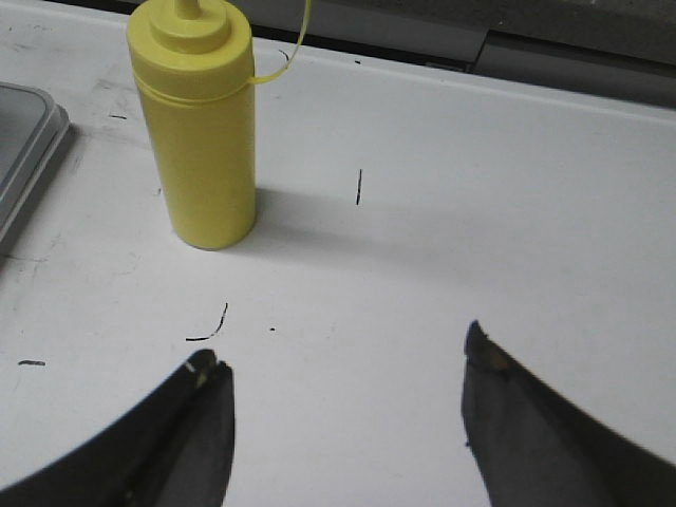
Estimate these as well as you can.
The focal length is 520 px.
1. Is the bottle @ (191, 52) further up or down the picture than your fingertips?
up
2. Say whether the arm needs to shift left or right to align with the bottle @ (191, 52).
left
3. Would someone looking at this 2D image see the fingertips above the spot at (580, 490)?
yes
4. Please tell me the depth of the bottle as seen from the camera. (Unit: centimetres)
24.8
